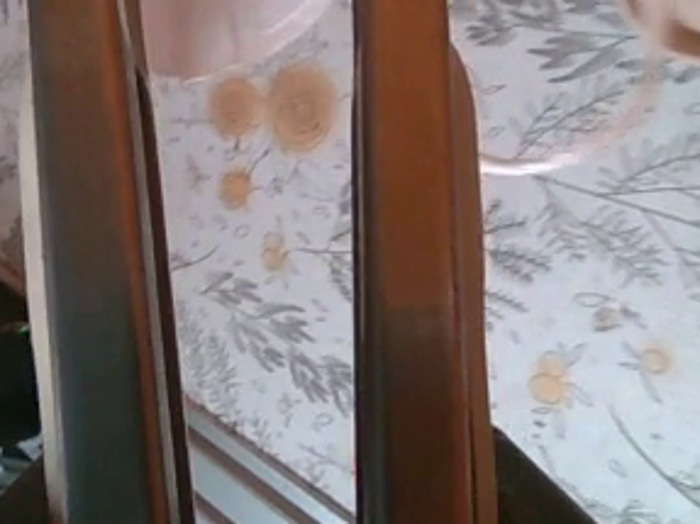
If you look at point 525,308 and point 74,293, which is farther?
point 525,308

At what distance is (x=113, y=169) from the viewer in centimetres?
7.9

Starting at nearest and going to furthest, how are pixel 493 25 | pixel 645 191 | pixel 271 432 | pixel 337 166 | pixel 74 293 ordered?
1. pixel 74 293
2. pixel 645 191
3. pixel 493 25
4. pixel 337 166
5. pixel 271 432

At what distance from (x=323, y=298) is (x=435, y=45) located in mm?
341

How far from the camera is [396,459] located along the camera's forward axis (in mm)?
81

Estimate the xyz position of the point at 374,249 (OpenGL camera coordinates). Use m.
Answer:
(0.002, 0.001, -0.082)

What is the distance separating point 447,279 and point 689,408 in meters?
0.28

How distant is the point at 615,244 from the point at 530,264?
1.31 inches

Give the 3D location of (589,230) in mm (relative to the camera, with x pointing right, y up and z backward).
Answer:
(83, 12, -344)

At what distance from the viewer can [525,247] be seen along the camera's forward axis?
0.36 m

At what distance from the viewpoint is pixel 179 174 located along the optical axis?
1.535 feet

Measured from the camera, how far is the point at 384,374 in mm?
81

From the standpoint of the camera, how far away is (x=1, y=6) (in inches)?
21.43

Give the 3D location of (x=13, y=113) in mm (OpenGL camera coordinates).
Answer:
(-202, 89, -549)

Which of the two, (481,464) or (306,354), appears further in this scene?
(306,354)

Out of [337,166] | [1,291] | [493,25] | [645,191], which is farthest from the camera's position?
[1,291]

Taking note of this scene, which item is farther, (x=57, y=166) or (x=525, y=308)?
(x=525, y=308)

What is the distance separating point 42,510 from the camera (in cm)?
8.1

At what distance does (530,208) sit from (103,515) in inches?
11.59

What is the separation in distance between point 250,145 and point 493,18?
0.442 ft

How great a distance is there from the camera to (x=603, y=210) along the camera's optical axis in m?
0.34

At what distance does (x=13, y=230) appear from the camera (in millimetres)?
562

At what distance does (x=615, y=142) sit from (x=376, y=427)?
10.75 inches
